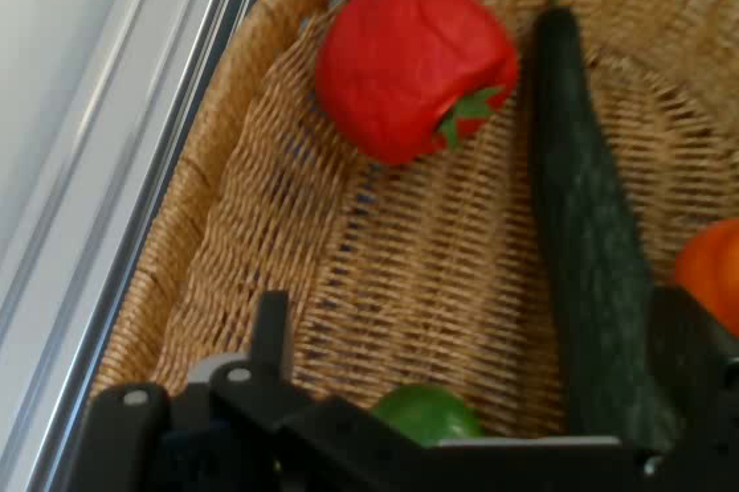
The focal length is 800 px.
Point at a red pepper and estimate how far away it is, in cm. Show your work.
Pixel: (416, 62)
Opposite edges: (344, 134), (476, 1)
Size in pixels = sqrt((476 - 344)^2 + (134 - 1)^2) = 187 px
Actual size: about 7.1 cm
Depth = focal length * actual size / size in pixels = 800 * 7.1 / 187 = 30.4 cm
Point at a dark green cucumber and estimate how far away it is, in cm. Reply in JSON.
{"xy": [599, 274], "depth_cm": 27.8}
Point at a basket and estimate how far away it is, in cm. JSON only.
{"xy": [408, 266], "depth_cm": 33.0}
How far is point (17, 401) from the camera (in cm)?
35.1
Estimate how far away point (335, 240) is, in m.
0.34
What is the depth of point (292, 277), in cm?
32.7
